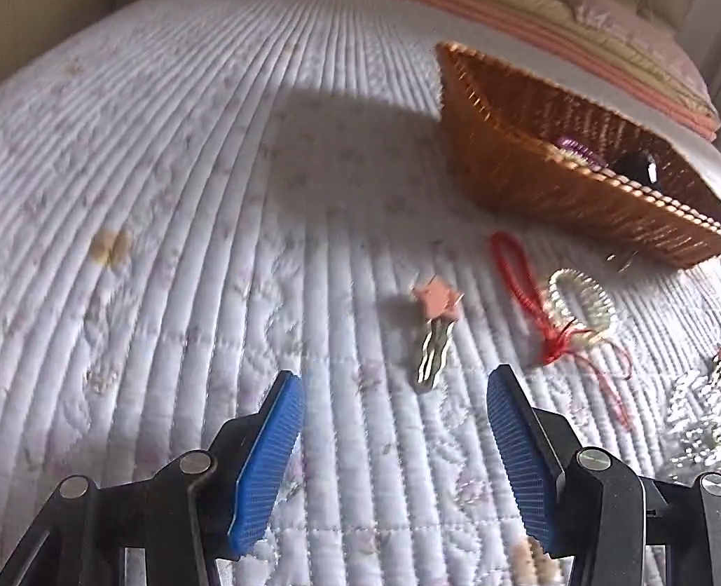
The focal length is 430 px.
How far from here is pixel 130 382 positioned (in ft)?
0.433

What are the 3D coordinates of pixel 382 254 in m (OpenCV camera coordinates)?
(0.010, -0.019, 0.209)

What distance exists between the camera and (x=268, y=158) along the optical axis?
0.238 meters

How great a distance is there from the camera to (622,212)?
23.5 centimetres

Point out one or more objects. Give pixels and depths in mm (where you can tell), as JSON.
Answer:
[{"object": "wicker basket", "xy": [537, 160], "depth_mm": 205}, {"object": "pink star hair clip", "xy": [432, 329], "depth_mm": 180}, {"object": "quilted bed", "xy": [118, 227], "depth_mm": 174}, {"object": "pearl bracelet", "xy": [580, 298]}]

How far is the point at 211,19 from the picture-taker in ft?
1.324

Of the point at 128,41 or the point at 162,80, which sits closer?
the point at 162,80

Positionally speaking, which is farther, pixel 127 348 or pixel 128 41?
pixel 128 41

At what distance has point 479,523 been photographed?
5.09 inches

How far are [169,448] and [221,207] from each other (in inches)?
4.69

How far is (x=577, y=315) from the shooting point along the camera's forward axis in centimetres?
21.7

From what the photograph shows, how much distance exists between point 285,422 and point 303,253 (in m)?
0.104

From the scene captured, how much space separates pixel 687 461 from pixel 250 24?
55.9cm

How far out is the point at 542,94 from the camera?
1.103 ft

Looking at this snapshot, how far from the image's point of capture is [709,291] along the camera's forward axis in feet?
0.967

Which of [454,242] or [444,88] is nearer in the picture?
[454,242]

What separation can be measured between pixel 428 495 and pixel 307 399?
0.174 feet

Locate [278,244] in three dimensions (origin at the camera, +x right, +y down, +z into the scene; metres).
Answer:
(-0.038, -0.022, 0.194)
